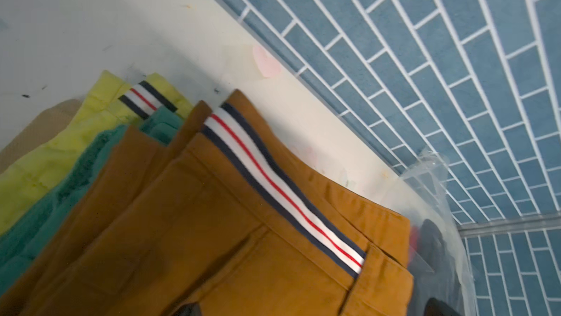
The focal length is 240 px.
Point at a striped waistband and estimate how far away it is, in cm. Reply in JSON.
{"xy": [285, 185], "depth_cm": 15.8}
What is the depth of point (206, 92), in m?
0.286
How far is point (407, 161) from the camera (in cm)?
59.4
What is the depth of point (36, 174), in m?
0.138
